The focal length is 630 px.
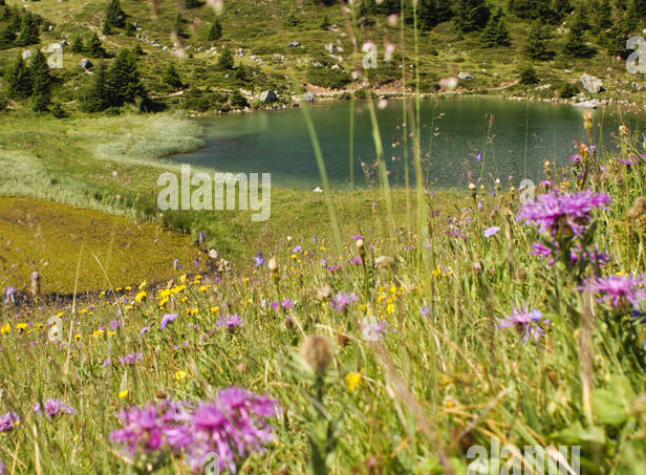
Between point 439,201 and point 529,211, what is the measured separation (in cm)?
848

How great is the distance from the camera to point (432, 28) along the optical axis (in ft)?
247

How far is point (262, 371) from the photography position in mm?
2439

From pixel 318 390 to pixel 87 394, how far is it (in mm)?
1500

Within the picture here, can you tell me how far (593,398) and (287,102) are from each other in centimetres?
5436

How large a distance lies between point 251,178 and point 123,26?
48558 mm

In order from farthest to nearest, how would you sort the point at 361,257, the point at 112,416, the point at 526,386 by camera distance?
the point at 361,257 > the point at 112,416 > the point at 526,386

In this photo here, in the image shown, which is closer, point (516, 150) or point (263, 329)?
point (263, 329)

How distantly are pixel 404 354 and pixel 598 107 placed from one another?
505 centimetres

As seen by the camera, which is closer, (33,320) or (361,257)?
(361,257)

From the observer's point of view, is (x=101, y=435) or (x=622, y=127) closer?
(x=101, y=435)

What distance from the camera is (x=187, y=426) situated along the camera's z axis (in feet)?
4.16

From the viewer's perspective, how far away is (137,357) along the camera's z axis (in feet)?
10.3

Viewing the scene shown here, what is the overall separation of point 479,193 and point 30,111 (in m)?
49.5

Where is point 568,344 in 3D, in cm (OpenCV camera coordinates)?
(65, 29, 186)

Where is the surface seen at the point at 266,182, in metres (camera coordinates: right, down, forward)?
(-2.22, -2.07, 23.76)

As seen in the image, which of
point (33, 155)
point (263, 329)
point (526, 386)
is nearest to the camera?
point (526, 386)

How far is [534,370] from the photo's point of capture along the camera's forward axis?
6.38ft

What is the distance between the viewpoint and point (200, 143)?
120 ft

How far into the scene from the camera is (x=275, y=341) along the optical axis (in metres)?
2.79

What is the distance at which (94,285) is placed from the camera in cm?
1434

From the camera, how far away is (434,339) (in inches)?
82.8

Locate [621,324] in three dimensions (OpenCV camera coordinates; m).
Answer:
(0.77, 0.23, 1.82)
